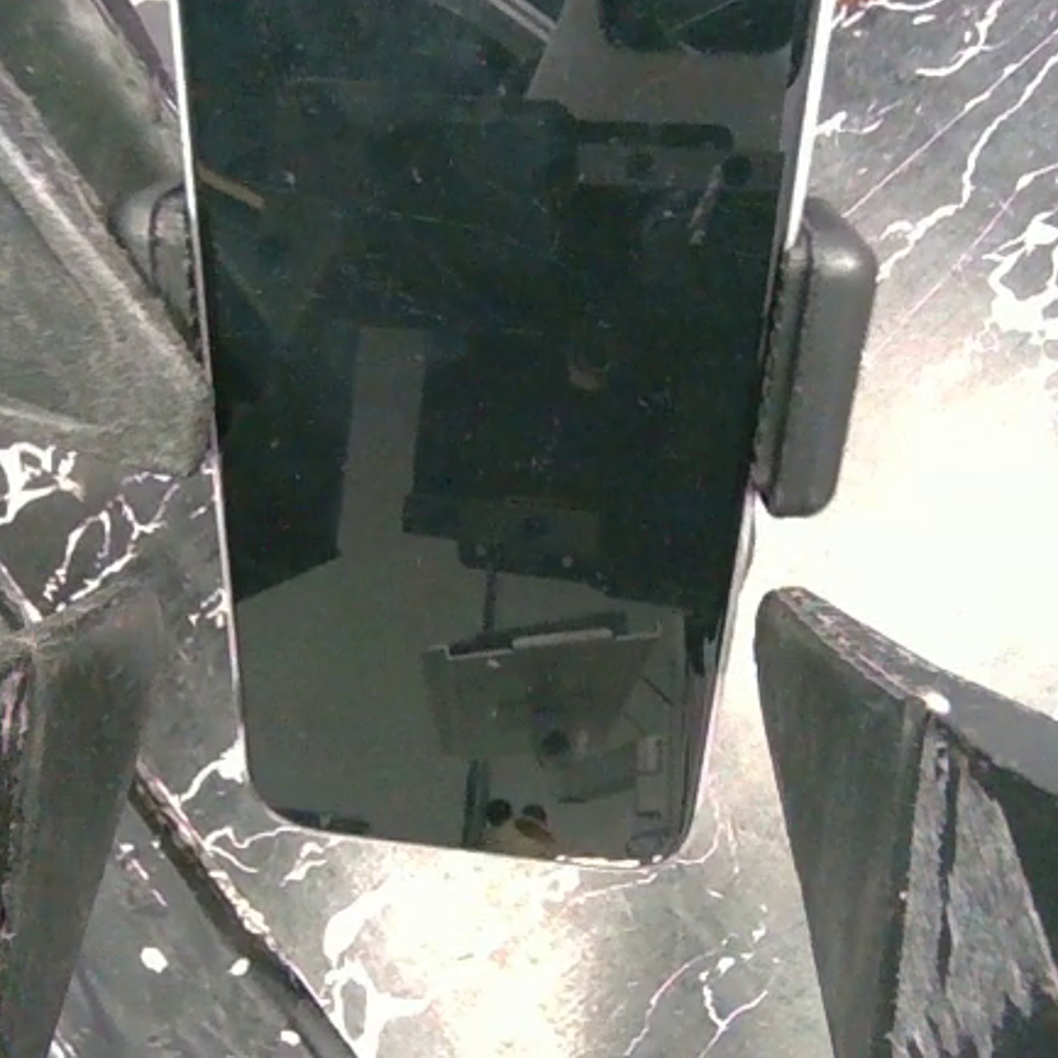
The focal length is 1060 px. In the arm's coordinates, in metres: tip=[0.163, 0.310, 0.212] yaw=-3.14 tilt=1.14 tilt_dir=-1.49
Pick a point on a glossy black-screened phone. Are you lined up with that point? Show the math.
Glossy black-screened phone: pixel (499, 350)
Going straight down, the gripper lands at: (451, 607)
Error right in the image ≈ 0.012 m
Error up in the image ≈ 0.023 m
Image right, in the arm's axes = (cos(yaw), sin(yaw)) = (cos(-3.14), sin(-3.14)) = (-1.000, -0.002)
Image up, in the arm's axes = (-sin(yaw), cos(yaw)) = (0.002, -1.000)
Move = error right · image right + error up · image up = 0.012 · (-1.000, -0.002) + 0.023 · (0.002, -1.000) = (-0.012, -0.023) m
Goal = tip + move = (0.163, 0.310) + (-0.012, -0.023) = (0.151, 0.287) m
Distance to move = √((-0.012)² + (-0.023)²) = 0.026 m
Lined up (within 0.02 m)? 0.026 ≥ 0.02, so no
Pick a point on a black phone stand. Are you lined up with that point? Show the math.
Black phone stand: pixel (814, 375)
Going straight down, the gripper lands at: (451, 607)
Error right in the image ≈ 0.047 m
Error up in the image ≈ 0.020 m
Image right, in the arm's axes = (cos(yaw), sin(yaw)) = (cos(-3.14), sin(-3.14)) = (-1.000, -0.002)
Image up, in the arm's axes = (-sin(yaw), cos(yaw)) = (0.002, -1.000)
Move = error right · image right + error up · image up = 0.047 · (-1.000, -0.002) + 0.020 · (0.002, -1.000) = (-0.047, -0.020) m
Goal = tip + move = (0.163, 0.310) + (-0.047, -0.020) = (0.116, 0.290) m
Distance to move = √((-0.047)² + (-0.020)²) = 0.051 m
Lined up (within 0.02 m)? 0.051 ≥ 0.02, so no
